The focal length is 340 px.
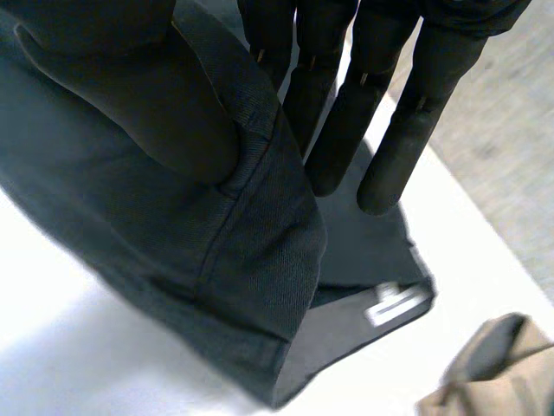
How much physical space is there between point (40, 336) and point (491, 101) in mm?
650

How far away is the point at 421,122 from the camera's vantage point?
4.69 inches

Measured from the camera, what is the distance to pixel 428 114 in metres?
0.12

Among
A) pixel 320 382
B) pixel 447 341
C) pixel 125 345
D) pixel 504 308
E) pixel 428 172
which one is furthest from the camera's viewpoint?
pixel 428 172

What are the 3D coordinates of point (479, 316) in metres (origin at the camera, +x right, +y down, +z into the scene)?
(0.246, 0.134, 0.405)

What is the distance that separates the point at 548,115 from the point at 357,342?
480 mm

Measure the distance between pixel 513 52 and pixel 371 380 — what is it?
0.53m

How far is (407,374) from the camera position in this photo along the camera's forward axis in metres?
0.29

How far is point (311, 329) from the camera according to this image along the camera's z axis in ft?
0.86

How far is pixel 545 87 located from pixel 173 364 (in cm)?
61.3

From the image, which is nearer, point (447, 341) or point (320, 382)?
point (320, 382)

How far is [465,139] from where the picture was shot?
1.933 feet

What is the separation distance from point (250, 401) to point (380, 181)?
0.542 ft

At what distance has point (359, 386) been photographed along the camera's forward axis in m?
0.26

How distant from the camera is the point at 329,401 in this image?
0.784 ft

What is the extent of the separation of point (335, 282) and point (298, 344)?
7.2 centimetres

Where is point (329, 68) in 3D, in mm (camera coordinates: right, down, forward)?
(22, -55, 137)

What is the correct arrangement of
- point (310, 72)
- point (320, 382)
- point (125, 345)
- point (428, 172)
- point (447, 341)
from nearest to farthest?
point (310, 72)
point (125, 345)
point (320, 382)
point (447, 341)
point (428, 172)

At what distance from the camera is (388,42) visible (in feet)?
0.39

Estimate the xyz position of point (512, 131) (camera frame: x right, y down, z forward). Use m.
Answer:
(0.382, -0.118, 0.540)

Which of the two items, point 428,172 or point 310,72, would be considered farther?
point 428,172

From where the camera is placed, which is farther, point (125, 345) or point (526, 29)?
point (526, 29)

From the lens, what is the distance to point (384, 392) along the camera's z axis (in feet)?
0.88
